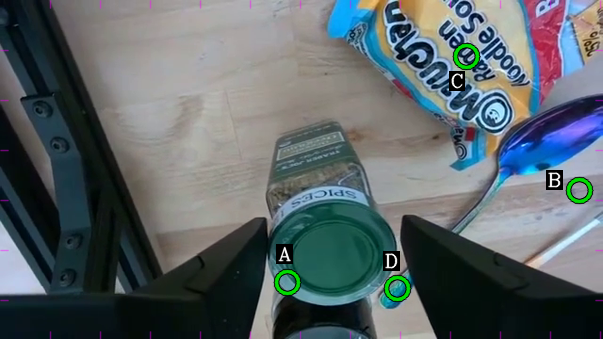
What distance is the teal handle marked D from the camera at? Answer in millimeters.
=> 246 millimetres
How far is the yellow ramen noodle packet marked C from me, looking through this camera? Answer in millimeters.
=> 135 millimetres
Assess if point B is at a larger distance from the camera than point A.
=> yes
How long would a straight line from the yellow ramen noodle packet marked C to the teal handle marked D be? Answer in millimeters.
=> 183 millimetres
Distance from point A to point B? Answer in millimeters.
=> 225 millimetres
